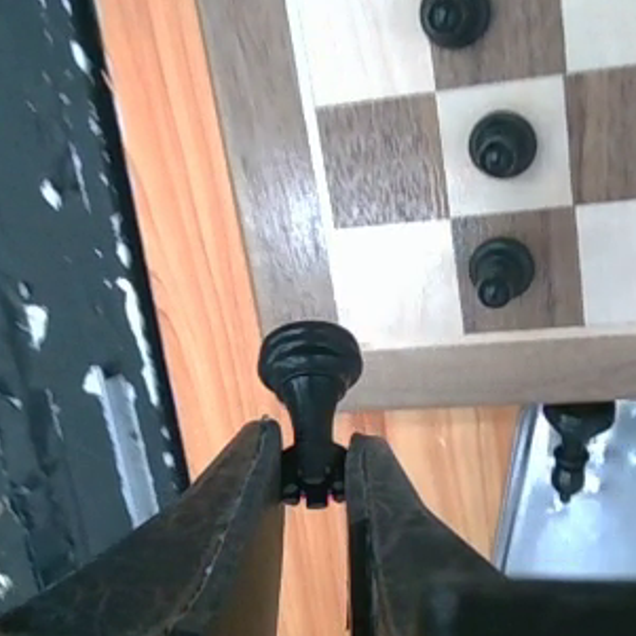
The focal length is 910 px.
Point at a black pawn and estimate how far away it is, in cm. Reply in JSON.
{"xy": [506, 142], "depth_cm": 20.8}
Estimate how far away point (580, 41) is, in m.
0.202
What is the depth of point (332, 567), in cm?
30.3
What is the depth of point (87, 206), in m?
0.274
